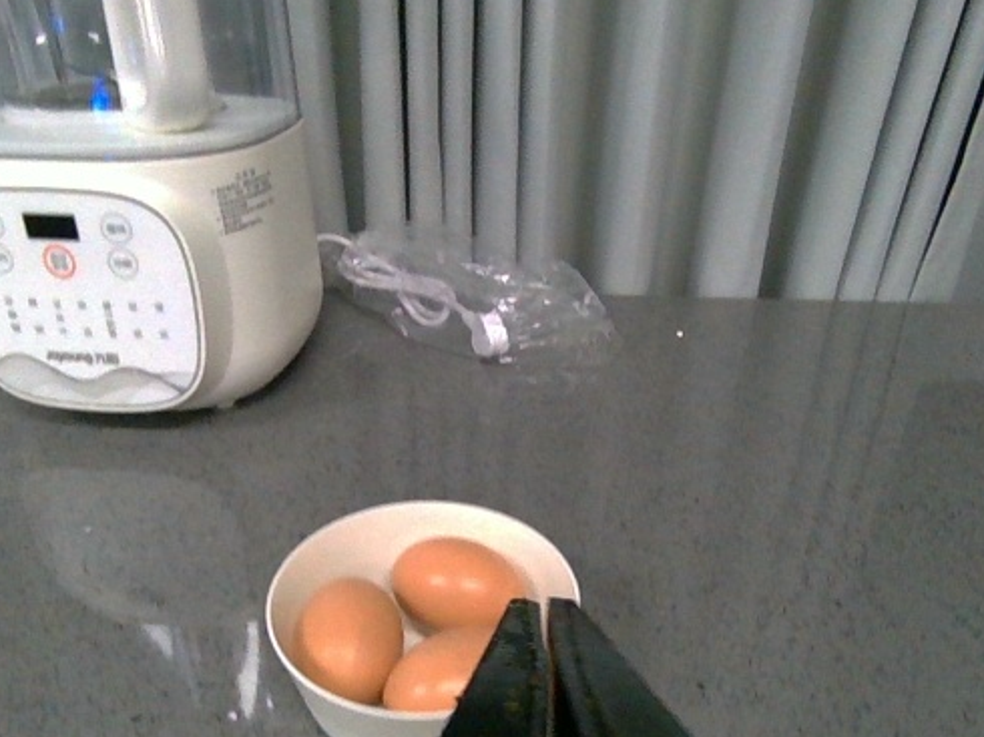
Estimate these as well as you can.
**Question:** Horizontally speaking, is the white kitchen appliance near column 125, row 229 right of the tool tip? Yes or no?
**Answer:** No.

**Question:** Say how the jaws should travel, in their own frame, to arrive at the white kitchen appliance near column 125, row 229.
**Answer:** Left 18.6 cm / down 4.4 cm / forward 34.5 cm.

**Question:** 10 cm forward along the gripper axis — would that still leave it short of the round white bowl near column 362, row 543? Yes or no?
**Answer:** Yes.

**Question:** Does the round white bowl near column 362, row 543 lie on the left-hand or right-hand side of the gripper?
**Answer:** Left.

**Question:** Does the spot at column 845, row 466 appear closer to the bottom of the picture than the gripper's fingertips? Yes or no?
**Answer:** No.

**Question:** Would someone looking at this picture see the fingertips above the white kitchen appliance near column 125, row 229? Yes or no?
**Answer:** No.

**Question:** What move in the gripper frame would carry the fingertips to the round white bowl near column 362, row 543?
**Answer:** Left 5.0 cm / down 13.9 cm / forward 19.9 cm.

